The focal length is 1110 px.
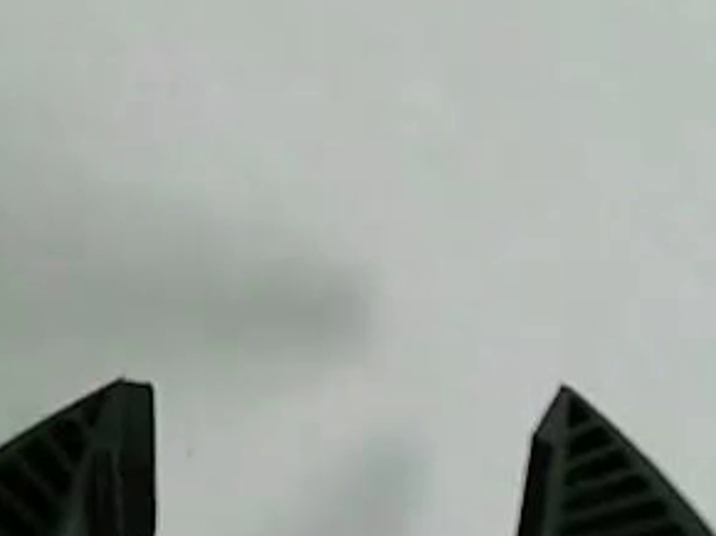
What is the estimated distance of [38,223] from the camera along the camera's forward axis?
0.146 metres

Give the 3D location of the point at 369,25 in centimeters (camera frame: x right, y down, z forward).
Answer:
(0.1, -3.1, 14.2)

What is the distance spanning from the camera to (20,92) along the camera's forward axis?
14.1 centimetres

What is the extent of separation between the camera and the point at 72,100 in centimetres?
14.2

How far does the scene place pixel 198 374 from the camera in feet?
0.501

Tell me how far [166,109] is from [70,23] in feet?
0.054

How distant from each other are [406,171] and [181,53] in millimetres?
33

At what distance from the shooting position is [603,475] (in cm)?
11.3

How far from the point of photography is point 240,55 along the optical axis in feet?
0.465

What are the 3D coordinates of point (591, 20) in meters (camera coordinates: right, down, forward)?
(0.029, -0.031, 0.144)

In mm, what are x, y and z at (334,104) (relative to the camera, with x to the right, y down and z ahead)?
(-3, -21, 144)

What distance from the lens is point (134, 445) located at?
0.118 metres

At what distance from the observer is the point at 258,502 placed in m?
0.158

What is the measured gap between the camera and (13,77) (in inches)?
5.52

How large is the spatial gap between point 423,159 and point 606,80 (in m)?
0.024

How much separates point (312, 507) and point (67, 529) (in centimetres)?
6.2

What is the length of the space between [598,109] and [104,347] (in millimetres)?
72

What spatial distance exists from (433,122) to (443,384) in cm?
3.6
